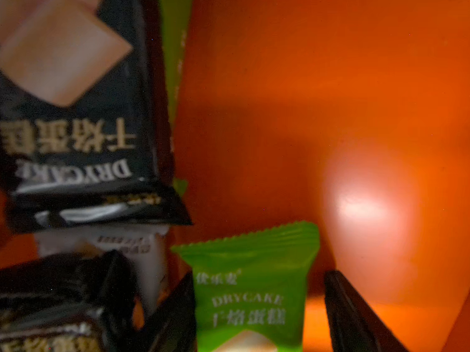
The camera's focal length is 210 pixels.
1. How far sideways must you move the gripper to be aligned with the green packet at <249, 302>? In mm, please.
6 mm to the left.
